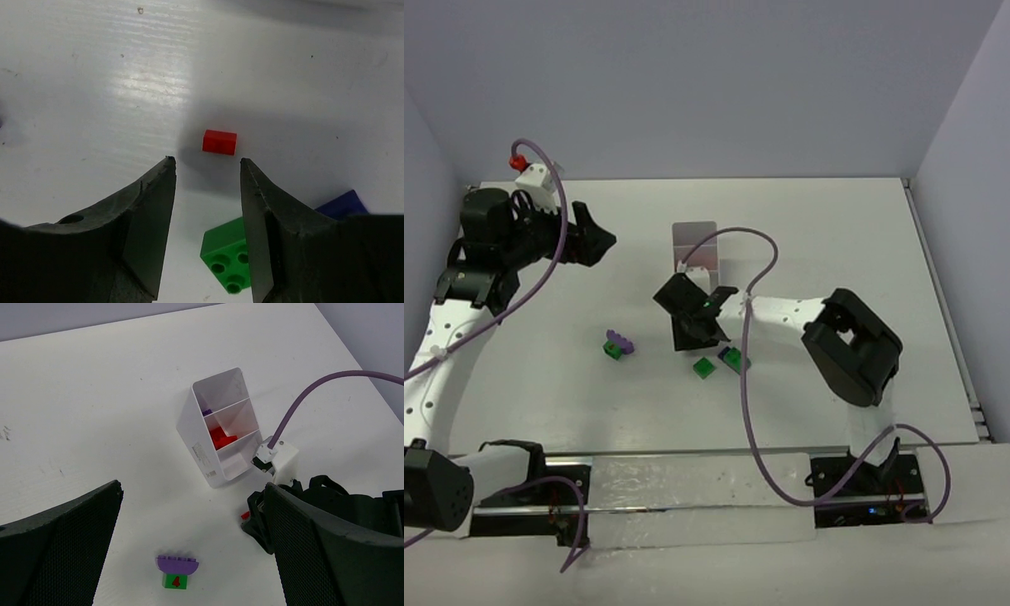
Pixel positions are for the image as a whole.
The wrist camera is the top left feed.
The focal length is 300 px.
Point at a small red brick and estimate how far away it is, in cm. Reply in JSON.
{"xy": [219, 141], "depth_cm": 14.7}
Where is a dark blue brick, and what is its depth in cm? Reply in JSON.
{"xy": [342, 203], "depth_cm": 15.5}
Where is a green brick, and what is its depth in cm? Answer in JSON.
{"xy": [229, 255], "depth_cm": 15.8}
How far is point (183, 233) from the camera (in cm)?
17.8
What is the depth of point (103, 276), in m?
0.06
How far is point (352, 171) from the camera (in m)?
0.15
